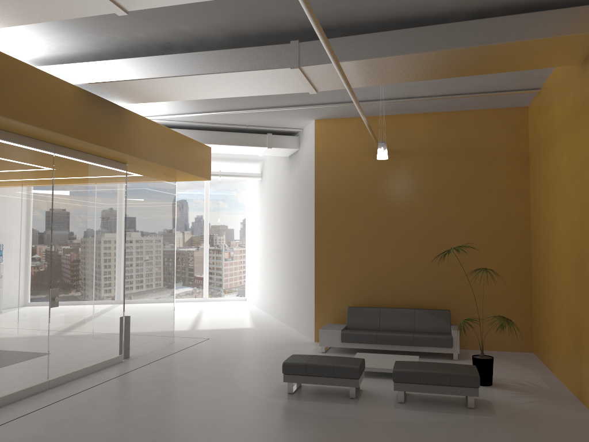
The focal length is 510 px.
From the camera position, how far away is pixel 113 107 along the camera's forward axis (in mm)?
7405

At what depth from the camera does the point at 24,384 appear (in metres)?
6.39

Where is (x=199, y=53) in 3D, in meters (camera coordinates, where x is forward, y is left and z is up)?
(6.34, 1.18, 2.08)

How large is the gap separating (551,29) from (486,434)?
4230mm

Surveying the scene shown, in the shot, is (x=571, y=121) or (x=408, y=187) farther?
(x=408, y=187)

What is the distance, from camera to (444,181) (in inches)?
383

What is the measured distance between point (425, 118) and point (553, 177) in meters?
2.97

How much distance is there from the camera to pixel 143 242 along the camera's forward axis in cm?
906

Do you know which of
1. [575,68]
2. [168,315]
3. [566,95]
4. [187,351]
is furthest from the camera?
[168,315]

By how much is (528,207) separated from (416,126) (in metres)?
2.56

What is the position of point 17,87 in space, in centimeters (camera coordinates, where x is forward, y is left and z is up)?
(569, 309, 148)

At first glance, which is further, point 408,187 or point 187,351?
point 408,187

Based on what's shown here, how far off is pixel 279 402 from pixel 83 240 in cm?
372

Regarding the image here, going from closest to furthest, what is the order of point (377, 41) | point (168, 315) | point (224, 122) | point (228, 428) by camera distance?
1. point (228, 428)
2. point (377, 41)
3. point (168, 315)
4. point (224, 122)

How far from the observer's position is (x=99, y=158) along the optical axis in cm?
789

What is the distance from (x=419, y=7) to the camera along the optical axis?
18.2ft

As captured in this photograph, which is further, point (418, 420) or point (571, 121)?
point (571, 121)

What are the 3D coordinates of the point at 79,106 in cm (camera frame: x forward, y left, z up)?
(668, 282, 150)

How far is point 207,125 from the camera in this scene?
11.0 meters

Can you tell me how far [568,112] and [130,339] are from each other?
7.50 metres

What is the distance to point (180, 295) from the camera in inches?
686

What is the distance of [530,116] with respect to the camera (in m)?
9.26

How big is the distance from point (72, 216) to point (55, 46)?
2.29 meters
